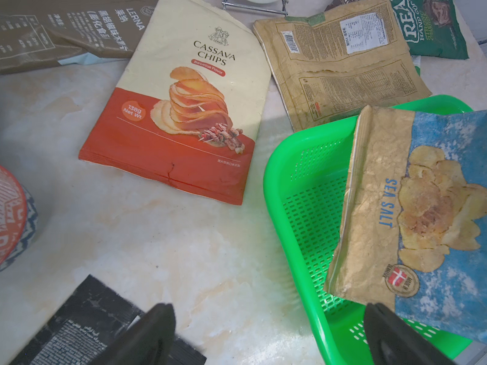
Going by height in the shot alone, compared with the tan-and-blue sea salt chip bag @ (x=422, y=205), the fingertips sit lower.
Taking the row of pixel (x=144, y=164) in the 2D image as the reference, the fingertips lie below it.
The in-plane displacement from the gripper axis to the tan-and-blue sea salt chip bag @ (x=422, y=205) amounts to 17.0 centimeters right and 2.1 centimeters down.
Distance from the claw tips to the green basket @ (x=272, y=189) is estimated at 12.0 centimeters.
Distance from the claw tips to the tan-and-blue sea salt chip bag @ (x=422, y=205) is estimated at 21.2 centimeters.
